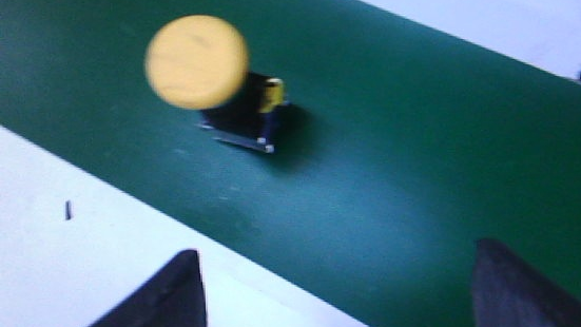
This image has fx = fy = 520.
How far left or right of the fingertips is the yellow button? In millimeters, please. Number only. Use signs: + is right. -53
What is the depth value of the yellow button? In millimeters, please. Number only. 189
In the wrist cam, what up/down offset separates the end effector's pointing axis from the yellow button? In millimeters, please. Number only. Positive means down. -35
